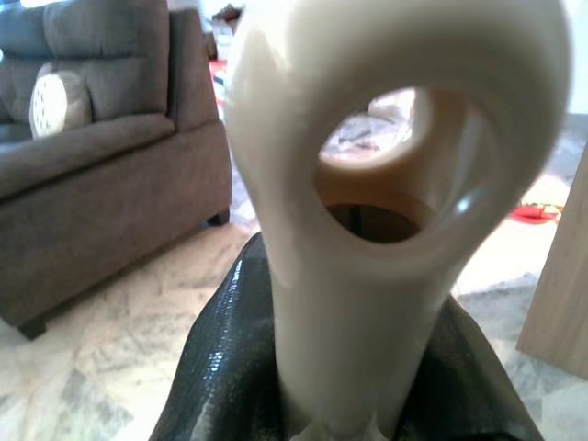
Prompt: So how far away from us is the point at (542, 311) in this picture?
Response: Approximately 78 cm.

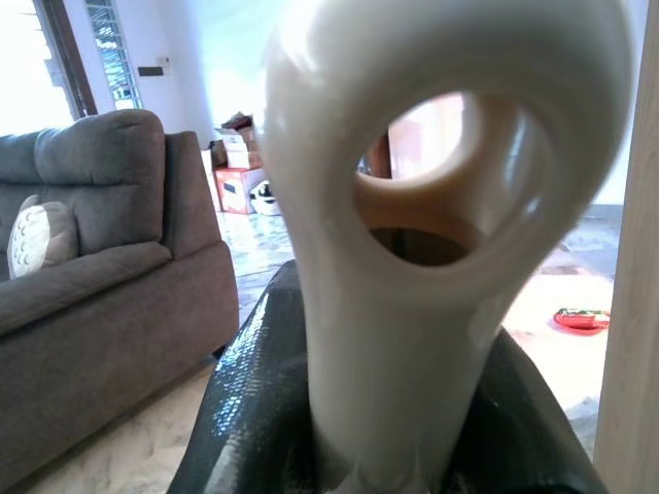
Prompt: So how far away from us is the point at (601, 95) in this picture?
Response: Approximately 6 cm.

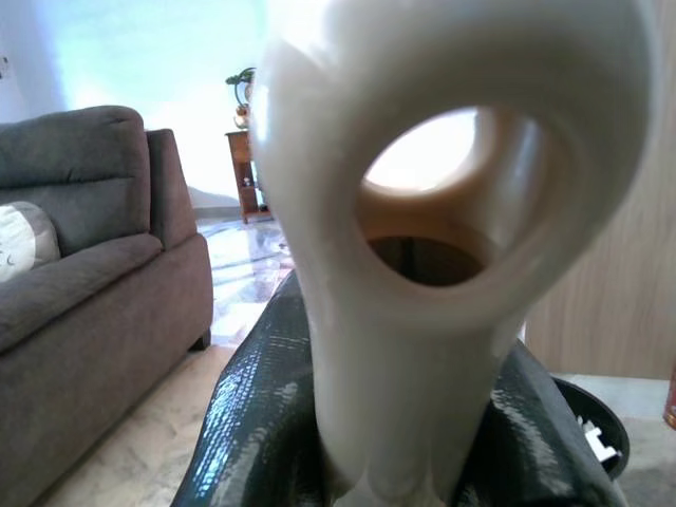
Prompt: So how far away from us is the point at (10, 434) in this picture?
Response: Approximately 78 cm.

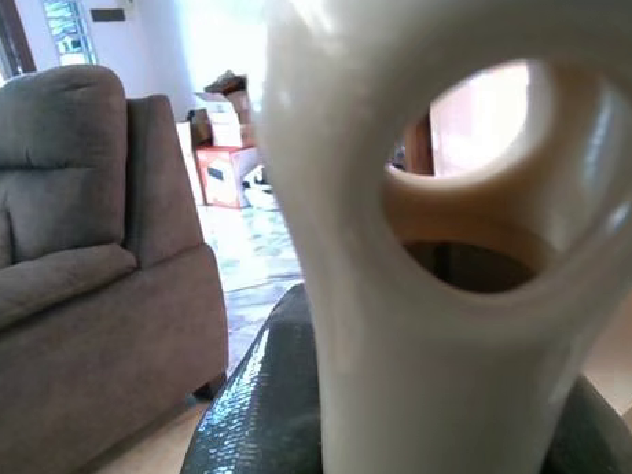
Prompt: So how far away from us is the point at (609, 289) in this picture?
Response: Approximately 7 cm.

